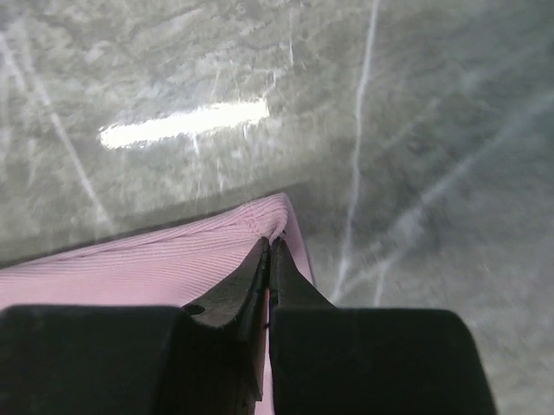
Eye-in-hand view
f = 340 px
**Question:** Can you measure point <228, 201> to point <237, 161>?
[A] 0.043 m [B] 0.020 m
**Answer:** [B] 0.020 m

**Question:** If I'm looking through this camera, how far away is point <228, 201>?
[A] 0.323 m [B] 0.166 m
**Answer:** [B] 0.166 m

**Question:** Estimate how far from the lens point <161, 273> is.
[A] 0.104 m [B] 0.181 m
**Answer:** [B] 0.181 m

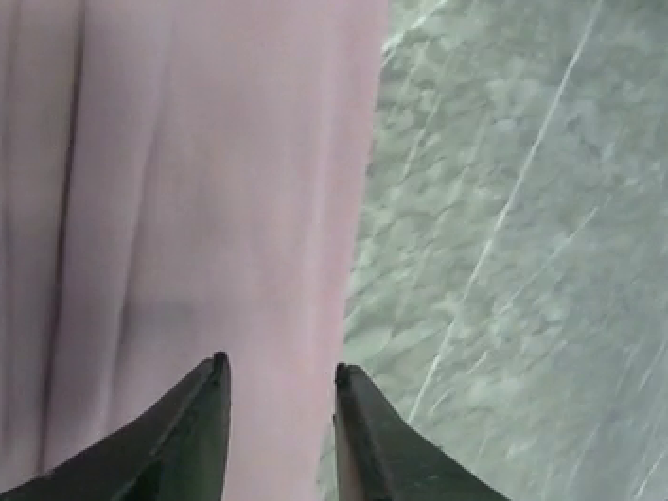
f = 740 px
**Question:** Can you measure point <532, 133> to point <351, 138>?
[A] 0.035 m [B] 0.064 m [C] 0.116 m
**Answer:** [C] 0.116 m

**Question:** If I'm looking through this camera, how far away is point <131, 31>?
[A] 0.086 m [B] 0.176 m [C] 0.042 m
**Answer:** [B] 0.176 m

**Question:** Estimate how far from the lens point <351, 138> is.
[A] 0.241 m [B] 0.504 m [C] 0.348 m
**Answer:** [A] 0.241 m

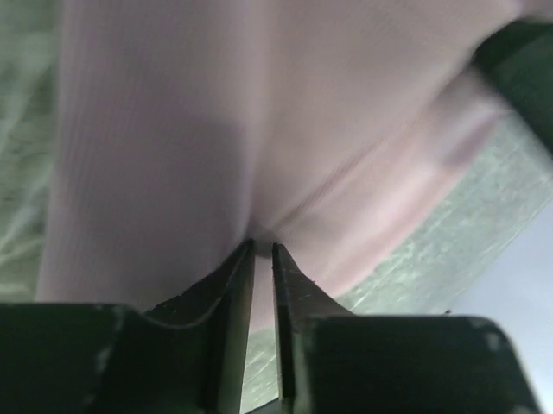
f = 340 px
**Question:** Can you measure point <454, 193> to point <158, 164>?
[A] 0.256 m [B] 0.181 m
**Answer:** [A] 0.256 m

**Question:** If I'm looking through this camera, how far away is point <241, 41>?
[A] 0.086 m [B] 0.139 m [C] 0.053 m
**Answer:** [A] 0.086 m

**Question:** Estimate how far from the lens point <454, 193> is.
[A] 0.277 m [B] 0.587 m
**Answer:** [A] 0.277 m

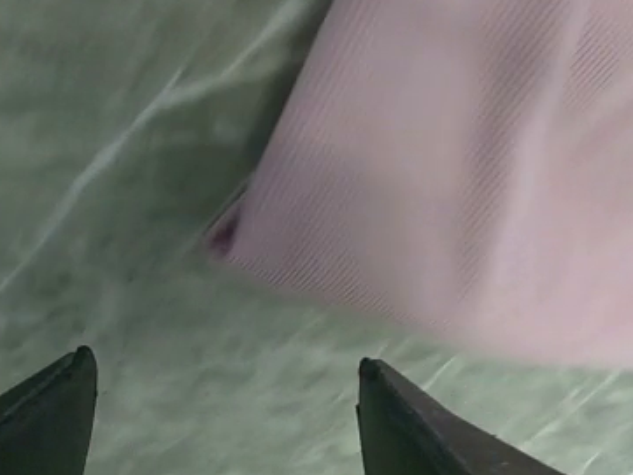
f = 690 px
**Question:** Can you measure point <58, 416> to point <21, 472>?
[A] 0.037 m [B] 0.070 m [C] 0.020 m
**Answer:** [C] 0.020 m

**Question:** If I'm looking through this camera, how far away is point <58, 416>?
[A] 0.072 m [B] 0.117 m
**Answer:** [B] 0.117 m

**Question:** Estimate how far from the lens point <30, 389> is.
[A] 0.025 m [B] 0.052 m [C] 0.111 m
**Answer:** [C] 0.111 m

